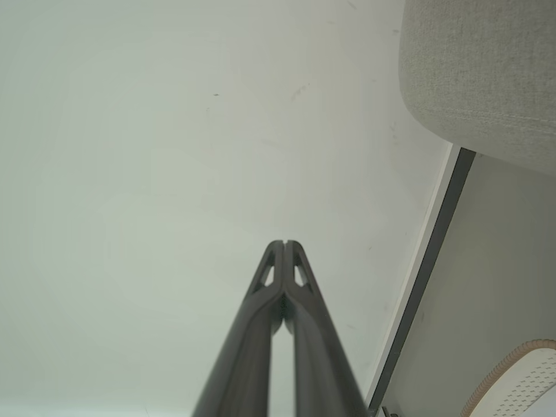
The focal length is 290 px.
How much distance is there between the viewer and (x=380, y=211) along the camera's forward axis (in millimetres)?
694

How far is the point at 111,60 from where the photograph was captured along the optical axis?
0.558 meters

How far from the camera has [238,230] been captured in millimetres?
698

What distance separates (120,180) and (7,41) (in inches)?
12.36

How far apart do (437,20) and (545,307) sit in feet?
1.656

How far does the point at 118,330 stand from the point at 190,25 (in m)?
0.793

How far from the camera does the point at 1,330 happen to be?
77.4cm

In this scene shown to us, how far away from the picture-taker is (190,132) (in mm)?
613

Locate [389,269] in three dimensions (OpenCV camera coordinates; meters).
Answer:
(0.304, 0.169, 0.757)

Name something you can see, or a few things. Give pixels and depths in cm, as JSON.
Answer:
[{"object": "seat", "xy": [532, 87], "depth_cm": 17.3}]

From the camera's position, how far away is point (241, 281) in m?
0.751

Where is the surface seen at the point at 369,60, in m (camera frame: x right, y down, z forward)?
(0.180, -0.294, 0.575)

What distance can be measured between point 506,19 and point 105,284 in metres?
0.886

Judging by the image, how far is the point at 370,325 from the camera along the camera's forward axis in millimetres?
829

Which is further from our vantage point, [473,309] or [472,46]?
[473,309]

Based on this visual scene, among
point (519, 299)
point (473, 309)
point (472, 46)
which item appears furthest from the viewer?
point (473, 309)

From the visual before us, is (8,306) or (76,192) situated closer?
(76,192)

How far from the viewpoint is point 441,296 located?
0.719 m
